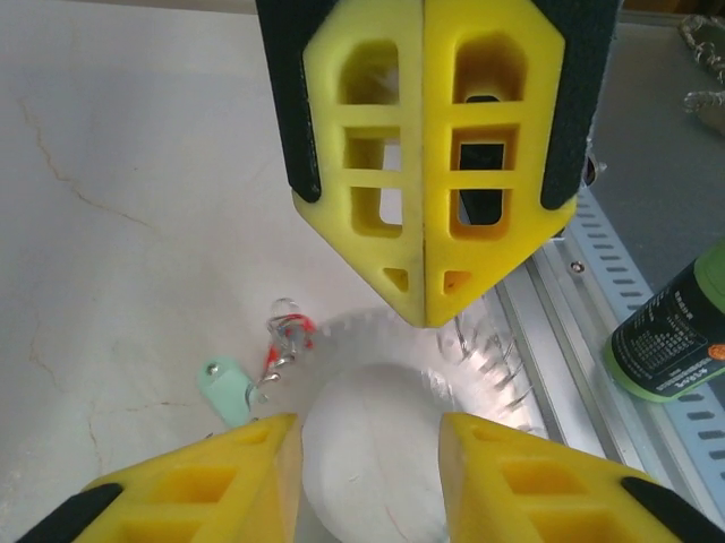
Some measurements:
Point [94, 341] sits 0.243 metres from the camera.
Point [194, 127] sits 0.363 metres from the camera.
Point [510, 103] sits 0.067 metres from the camera.
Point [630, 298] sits 0.311 metres from the camera.
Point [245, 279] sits 0.279 metres from the camera.
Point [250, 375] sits 0.243 metres from the camera.
